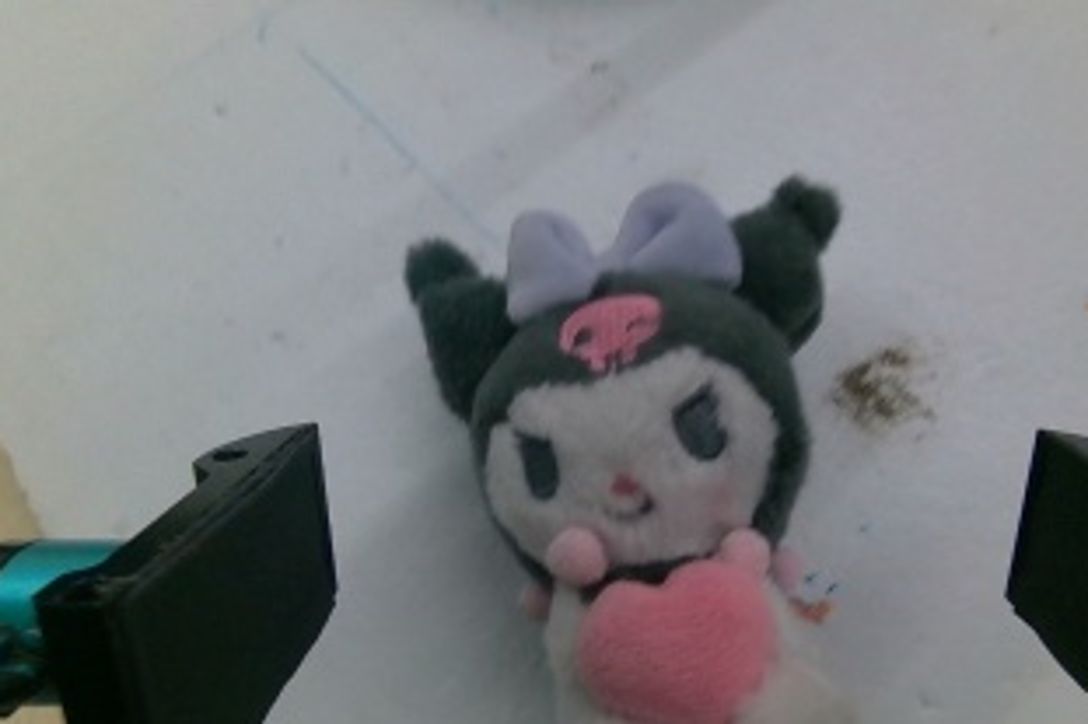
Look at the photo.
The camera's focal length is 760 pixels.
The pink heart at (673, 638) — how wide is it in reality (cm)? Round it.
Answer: Approx. 3 cm.
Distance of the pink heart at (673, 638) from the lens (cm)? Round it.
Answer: Approx. 11 cm.
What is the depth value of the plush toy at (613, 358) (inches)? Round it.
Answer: Approx. 5 in.
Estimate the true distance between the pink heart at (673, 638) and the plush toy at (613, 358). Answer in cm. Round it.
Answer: Approx. 5 cm.
